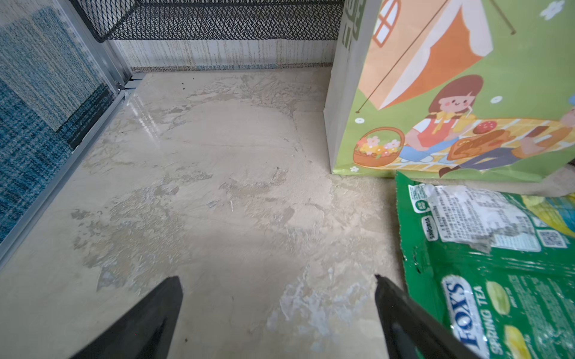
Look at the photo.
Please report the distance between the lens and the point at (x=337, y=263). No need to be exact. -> 6 inches
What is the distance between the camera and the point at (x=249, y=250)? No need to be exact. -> 7 inches
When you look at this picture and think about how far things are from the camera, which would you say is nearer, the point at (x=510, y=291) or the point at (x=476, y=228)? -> the point at (x=510, y=291)
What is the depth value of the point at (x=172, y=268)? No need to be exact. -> 6 inches
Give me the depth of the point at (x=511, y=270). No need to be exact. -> 5 inches
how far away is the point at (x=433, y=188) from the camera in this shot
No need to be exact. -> 7 inches
